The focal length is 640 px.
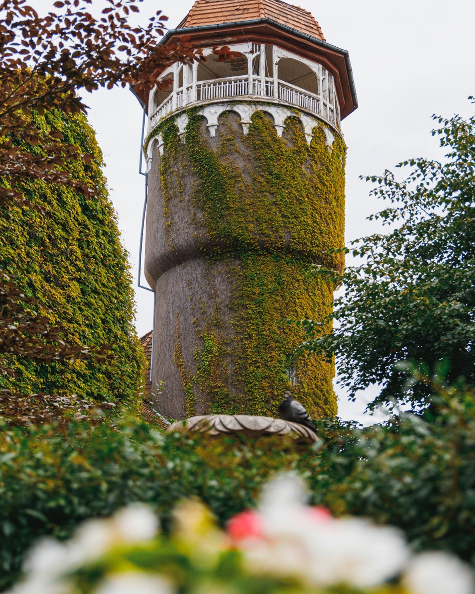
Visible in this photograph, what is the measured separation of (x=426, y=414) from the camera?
10.3 ft

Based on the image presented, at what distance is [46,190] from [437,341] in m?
6.32

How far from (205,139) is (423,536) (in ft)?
37.2

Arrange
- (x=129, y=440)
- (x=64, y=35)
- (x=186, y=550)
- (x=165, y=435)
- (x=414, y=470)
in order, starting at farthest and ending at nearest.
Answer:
(x=64, y=35) > (x=129, y=440) > (x=165, y=435) > (x=414, y=470) > (x=186, y=550)

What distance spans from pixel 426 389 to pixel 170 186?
22.7 ft

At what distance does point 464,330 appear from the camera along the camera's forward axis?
777cm

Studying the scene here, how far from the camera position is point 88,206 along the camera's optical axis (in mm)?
10970

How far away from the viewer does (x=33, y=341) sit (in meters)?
5.77

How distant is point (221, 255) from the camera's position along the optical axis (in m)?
12.3

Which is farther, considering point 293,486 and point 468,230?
point 468,230

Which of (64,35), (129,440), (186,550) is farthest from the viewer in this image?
(64,35)

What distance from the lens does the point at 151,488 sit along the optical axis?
2907mm

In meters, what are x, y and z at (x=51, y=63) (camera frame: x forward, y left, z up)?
(5.48, 1.60, 2.00)

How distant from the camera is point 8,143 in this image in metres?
5.93

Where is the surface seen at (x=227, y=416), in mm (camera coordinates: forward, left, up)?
(5458, 89, -1026)

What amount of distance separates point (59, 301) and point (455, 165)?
6366 mm

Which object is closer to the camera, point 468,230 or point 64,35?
point 64,35

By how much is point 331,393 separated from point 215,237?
3782 millimetres

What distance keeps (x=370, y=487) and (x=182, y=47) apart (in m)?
4.60

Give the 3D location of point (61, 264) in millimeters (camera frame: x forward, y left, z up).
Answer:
(9889, 2743, 511)

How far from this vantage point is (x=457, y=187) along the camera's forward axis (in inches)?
378

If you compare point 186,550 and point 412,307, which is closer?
point 186,550

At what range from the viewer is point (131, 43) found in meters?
5.67
